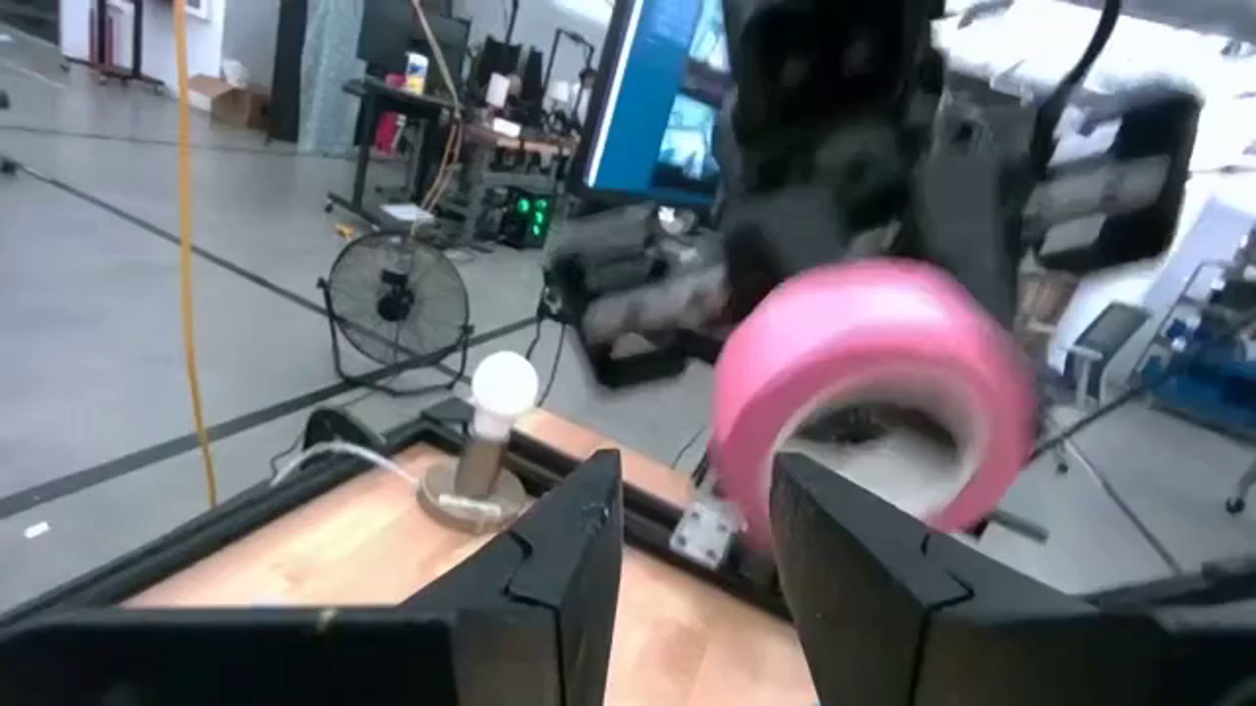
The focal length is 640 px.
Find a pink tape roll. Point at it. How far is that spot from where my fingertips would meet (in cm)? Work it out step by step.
Where the fingertips would meet: pixel (692, 471), depth ≈ 11.0 cm
Pink tape roll: pixel (870, 332), depth ≈ 11.4 cm
Forward = object depth - fingertip depth = 11.4 - 11.0 = 0.4 cm
Right of the fingertips ≈ 3.3 cm
Down from the fingertips ≈ -2.4 cm
Distance = √(forward² + right² + down²) = √(0.4² + 3.3² + (-2.4)²) = 4.1 cm
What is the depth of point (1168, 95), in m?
0.174
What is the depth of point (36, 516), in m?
1.525
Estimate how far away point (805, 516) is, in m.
0.088
